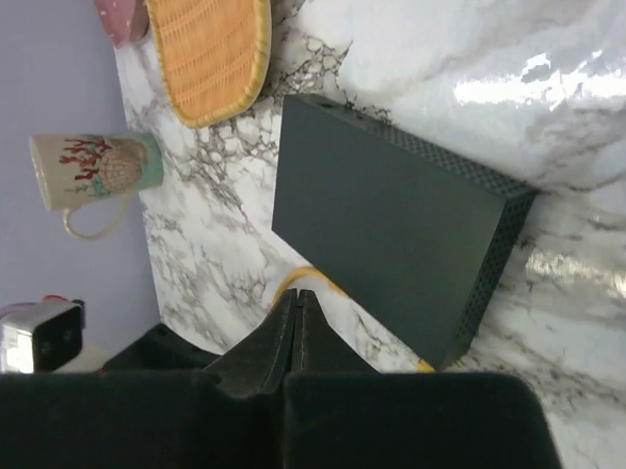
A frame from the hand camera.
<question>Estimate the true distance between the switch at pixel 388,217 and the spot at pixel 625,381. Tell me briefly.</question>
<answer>About 121 mm apart.</answer>
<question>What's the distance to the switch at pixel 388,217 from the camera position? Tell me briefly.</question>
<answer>Somewhere near 214 mm.</answer>
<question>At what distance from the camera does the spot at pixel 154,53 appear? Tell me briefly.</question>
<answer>The depth is 492 mm.</answer>
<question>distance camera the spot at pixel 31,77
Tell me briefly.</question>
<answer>Somewhere near 586 mm.</answer>
